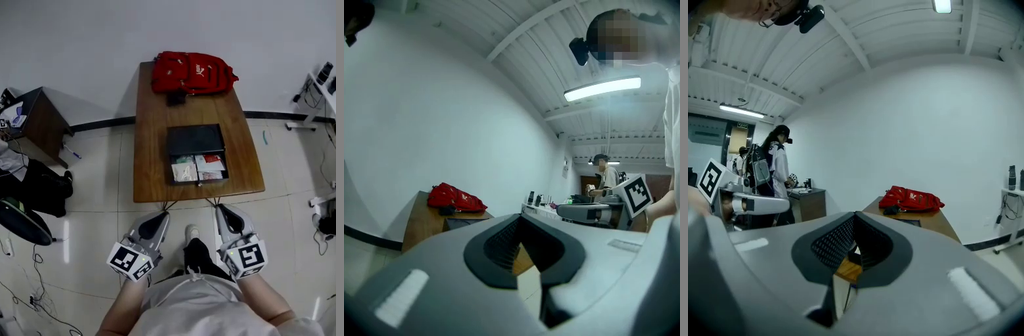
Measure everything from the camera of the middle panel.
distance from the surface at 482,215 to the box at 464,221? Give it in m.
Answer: About 0.37 metres.
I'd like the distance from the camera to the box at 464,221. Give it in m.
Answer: I'd estimate 0.42 metres.
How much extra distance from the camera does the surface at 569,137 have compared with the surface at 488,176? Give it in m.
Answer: Depth difference is 1.69 metres.
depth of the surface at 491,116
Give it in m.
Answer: Maybe 1.25 metres.
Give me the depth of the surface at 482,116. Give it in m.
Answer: Estimated at 1.17 metres.
